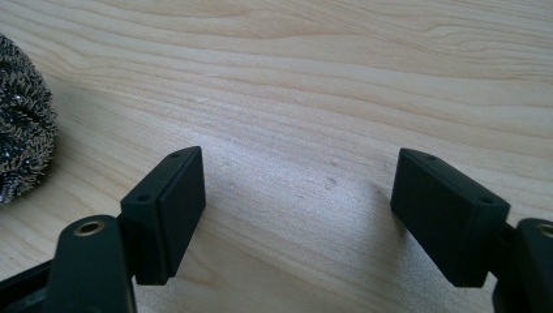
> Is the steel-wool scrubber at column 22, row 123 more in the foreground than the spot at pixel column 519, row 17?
yep
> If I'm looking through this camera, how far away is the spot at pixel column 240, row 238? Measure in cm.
approx. 9.7 centimetres
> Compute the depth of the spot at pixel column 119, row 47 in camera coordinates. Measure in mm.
approx. 141 millimetres
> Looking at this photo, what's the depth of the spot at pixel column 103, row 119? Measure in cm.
approx. 12.0 centimetres
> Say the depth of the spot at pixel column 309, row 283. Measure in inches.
approx. 3.6 inches
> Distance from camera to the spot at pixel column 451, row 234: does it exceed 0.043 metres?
yep
